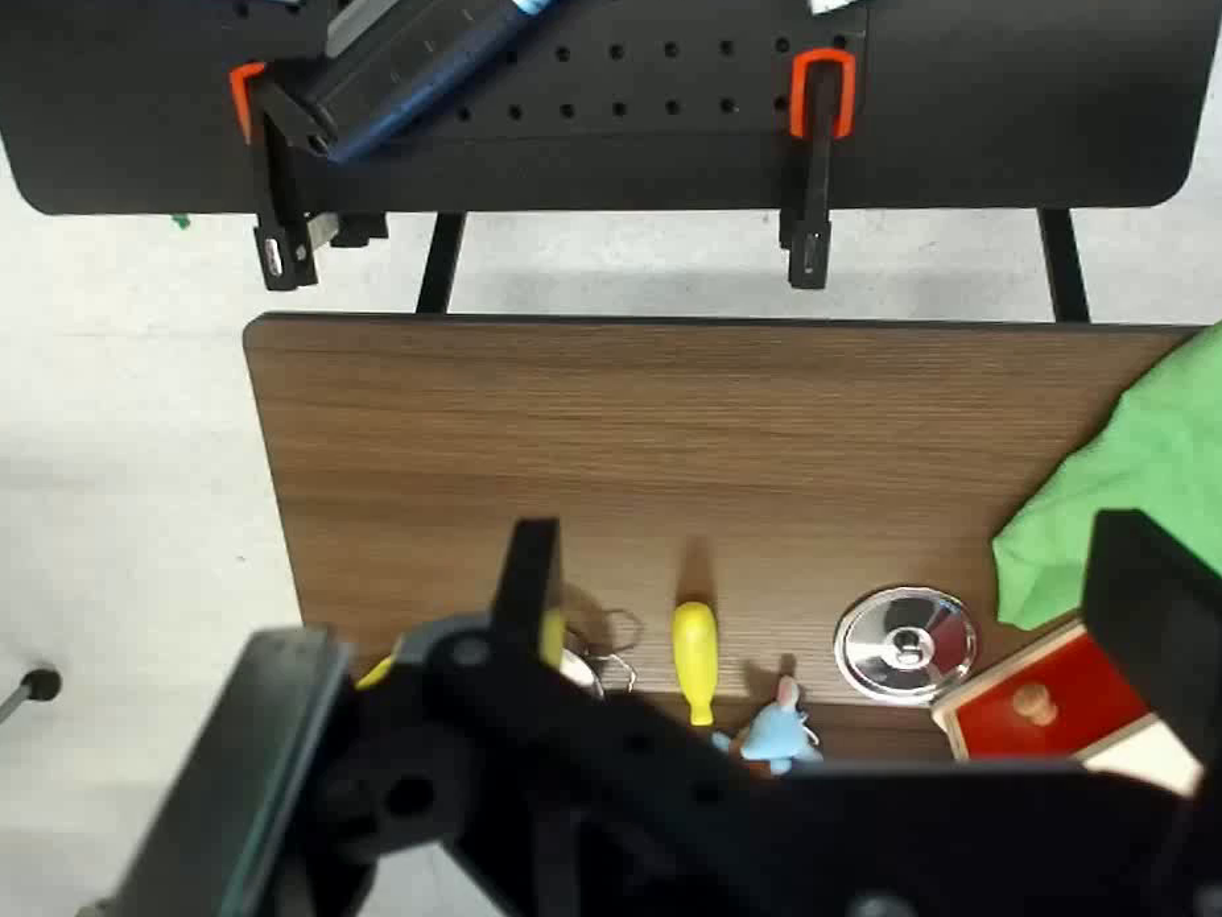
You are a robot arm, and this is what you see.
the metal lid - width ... 96 mm
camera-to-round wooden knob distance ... 641 mm
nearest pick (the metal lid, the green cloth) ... the green cloth
